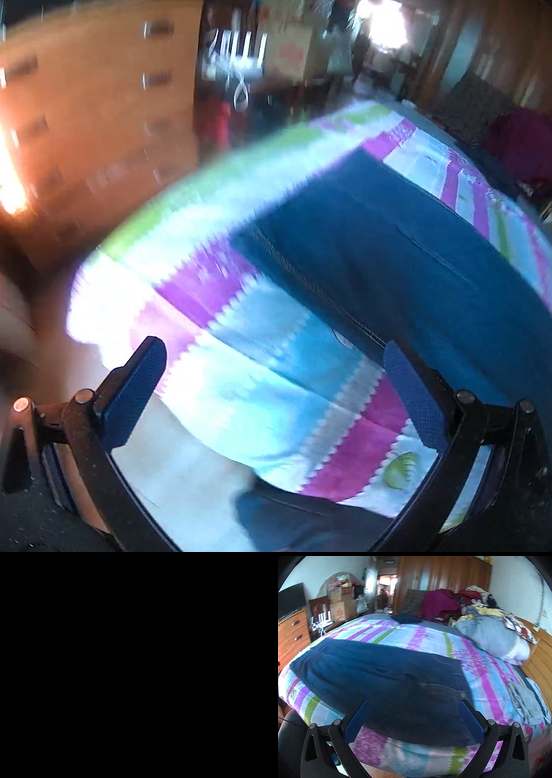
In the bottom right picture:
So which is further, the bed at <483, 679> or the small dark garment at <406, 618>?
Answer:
small dark garment
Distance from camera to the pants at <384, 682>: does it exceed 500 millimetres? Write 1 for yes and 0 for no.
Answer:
0
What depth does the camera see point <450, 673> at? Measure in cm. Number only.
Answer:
46.3
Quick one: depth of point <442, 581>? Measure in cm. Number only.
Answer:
139.8
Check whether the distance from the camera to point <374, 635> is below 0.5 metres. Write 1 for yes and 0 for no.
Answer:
0
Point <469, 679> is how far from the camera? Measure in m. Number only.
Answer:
0.457
